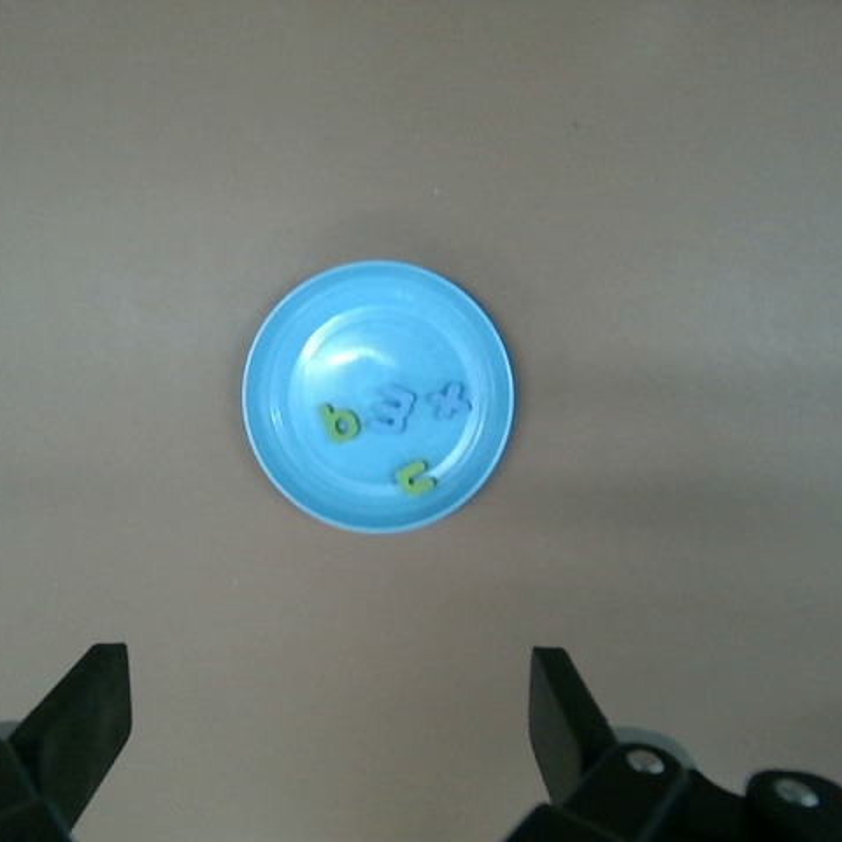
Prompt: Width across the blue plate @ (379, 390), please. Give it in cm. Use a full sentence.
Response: To fit around the blue plate @ (379, 390), the fingers should spread 20.0 centimetres.

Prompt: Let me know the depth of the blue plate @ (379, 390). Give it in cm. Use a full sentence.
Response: Relative to the camera, the blue plate @ (379, 390) sits at a depth of 51.7 centimetres.

